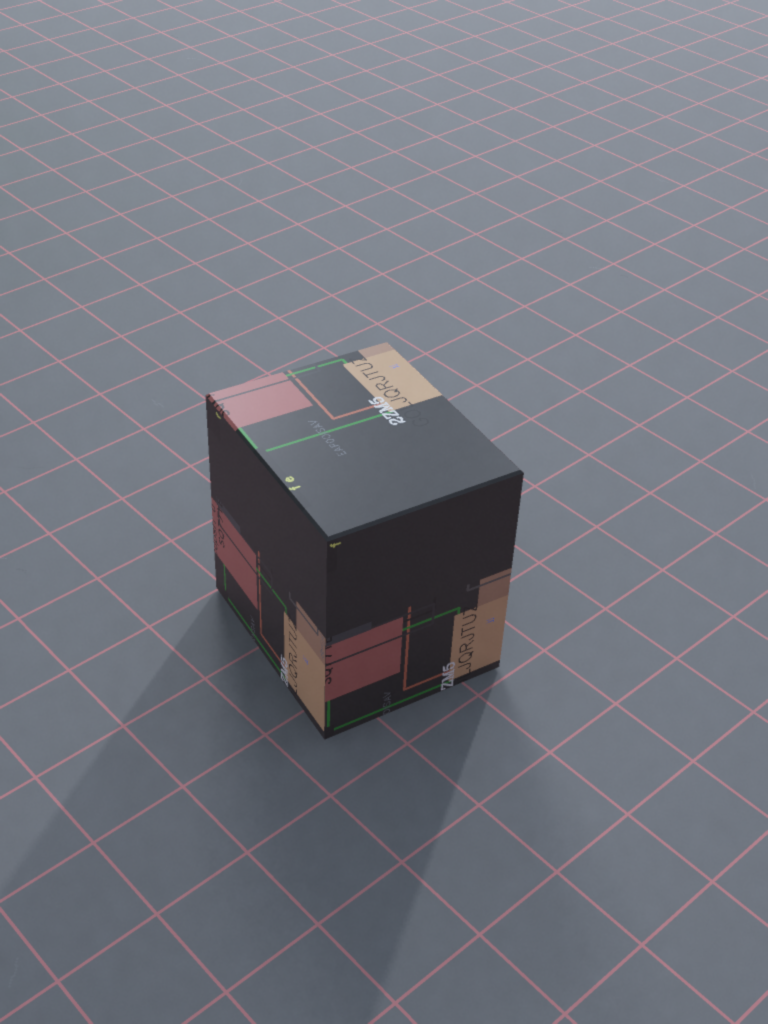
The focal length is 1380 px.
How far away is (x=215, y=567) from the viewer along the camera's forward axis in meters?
0.421

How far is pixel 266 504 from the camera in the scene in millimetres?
365

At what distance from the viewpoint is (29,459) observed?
475 millimetres

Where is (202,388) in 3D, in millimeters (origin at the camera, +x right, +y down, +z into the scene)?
(-67, -46, 511)

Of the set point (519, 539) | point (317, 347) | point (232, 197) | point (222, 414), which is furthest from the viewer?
point (232, 197)

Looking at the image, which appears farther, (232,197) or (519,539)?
(232,197)

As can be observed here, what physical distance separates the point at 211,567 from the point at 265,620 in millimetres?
48

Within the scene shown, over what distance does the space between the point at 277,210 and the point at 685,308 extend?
0.616ft

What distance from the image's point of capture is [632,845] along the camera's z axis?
358 mm

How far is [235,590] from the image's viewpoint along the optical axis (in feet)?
1.348

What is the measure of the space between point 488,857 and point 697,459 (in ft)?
0.628

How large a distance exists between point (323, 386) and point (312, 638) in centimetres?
7.1

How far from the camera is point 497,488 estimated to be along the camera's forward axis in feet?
1.171

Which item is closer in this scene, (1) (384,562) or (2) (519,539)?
(1) (384,562)

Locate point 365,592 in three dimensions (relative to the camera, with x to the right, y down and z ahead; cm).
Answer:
(-0.5, 2.1, 35.4)

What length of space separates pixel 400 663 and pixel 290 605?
35 millimetres

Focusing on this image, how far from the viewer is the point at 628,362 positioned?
21.07 inches

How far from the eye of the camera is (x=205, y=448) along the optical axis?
48.3 centimetres

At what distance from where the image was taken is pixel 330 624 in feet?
1.161

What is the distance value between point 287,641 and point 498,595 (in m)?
0.060

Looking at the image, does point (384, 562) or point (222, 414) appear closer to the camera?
point (384, 562)

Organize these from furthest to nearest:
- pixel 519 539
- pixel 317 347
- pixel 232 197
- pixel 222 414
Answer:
pixel 232 197 > pixel 317 347 > pixel 519 539 > pixel 222 414

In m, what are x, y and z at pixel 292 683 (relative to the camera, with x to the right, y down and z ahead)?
(-0.026, 0.049, 0.391)
